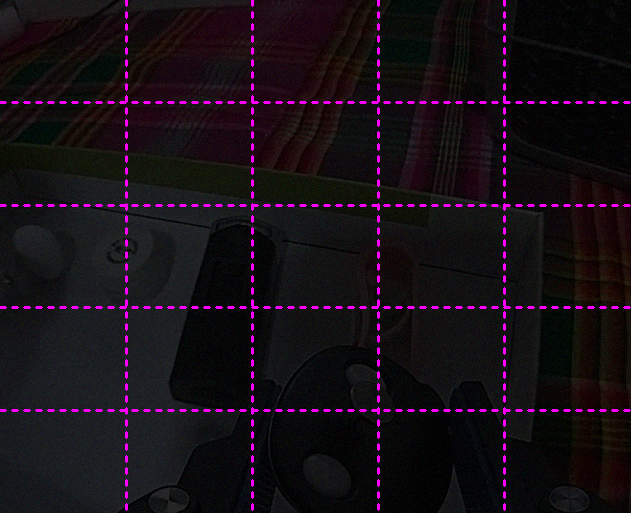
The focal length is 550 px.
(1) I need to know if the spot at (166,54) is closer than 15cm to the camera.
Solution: No
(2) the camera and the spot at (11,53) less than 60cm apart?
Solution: Yes
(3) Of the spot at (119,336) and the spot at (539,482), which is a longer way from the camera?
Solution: The spot at (119,336)
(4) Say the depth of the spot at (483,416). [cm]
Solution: Approx. 9.9cm
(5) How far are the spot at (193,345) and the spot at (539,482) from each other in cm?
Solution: Approx. 11.1cm
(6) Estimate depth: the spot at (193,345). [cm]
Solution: Approx. 16.2cm
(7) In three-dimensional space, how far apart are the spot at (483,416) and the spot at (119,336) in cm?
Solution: Approx. 13.9cm
